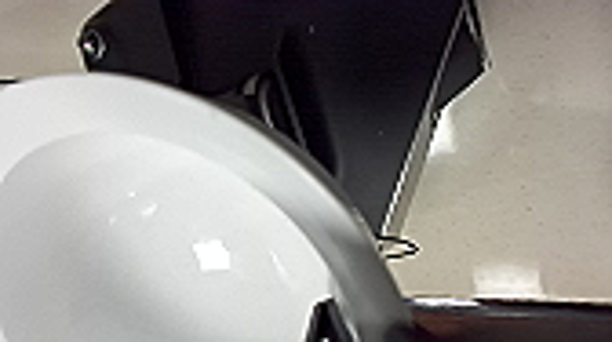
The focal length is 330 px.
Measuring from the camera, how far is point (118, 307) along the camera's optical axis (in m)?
0.160

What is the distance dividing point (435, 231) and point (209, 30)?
24.34 inches

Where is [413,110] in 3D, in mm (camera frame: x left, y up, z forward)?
(-129, 72, 393)

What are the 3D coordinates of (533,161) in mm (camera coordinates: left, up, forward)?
(-448, 18, 644)

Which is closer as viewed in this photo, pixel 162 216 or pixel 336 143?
pixel 162 216

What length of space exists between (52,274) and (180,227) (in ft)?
0.208

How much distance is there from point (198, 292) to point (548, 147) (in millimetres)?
708

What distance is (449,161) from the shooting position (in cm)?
69.8

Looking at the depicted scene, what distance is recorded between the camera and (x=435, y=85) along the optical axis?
1.256 ft

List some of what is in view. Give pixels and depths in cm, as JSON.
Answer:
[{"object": "white bowl", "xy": [154, 238], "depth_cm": 15.2}]

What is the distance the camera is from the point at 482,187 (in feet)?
2.262

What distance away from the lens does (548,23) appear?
577 millimetres

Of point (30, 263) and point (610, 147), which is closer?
point (30, 263)

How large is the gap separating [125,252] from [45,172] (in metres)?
0.048

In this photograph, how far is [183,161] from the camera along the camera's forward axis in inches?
5.12

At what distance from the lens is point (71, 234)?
149 millimetres

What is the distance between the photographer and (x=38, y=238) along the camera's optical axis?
0.146 metres

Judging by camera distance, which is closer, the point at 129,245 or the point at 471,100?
the point at 129,245
